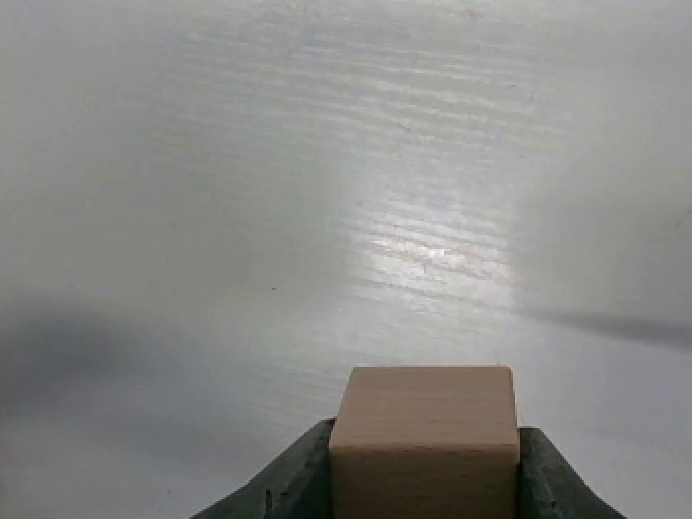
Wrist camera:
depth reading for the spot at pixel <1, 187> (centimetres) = 25
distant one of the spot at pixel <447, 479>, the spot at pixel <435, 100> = spot at pixel <435, 100>
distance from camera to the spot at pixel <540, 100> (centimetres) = 18
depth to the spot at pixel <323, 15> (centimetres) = 20
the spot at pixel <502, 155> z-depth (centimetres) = 19
